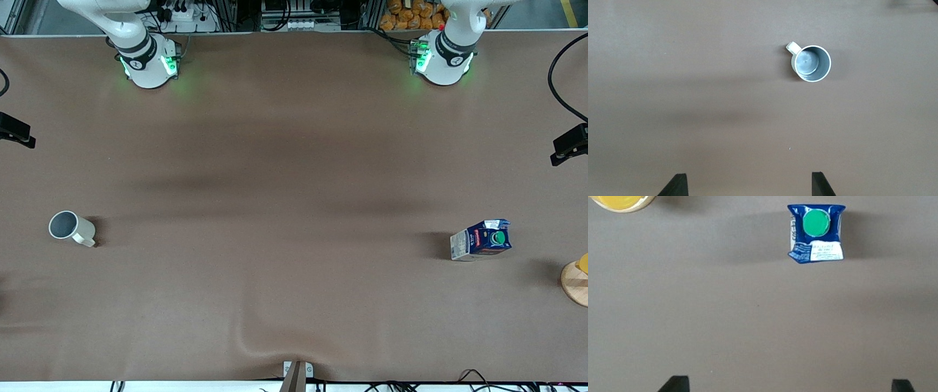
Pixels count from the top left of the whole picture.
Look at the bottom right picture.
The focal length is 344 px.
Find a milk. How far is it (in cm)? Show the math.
Pixel: (818, 233)
Edge pixels: (816, 204), (816, 261)
Apparent span = 261 - 204 = 57 px
Real span ≈ 6.9 cm
Depth = focal length · real span / apparent span = 344 · 6.9 / 57 = 41.6 cm
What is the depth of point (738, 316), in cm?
62.5
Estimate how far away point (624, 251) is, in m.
0.61
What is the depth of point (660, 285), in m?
0.62
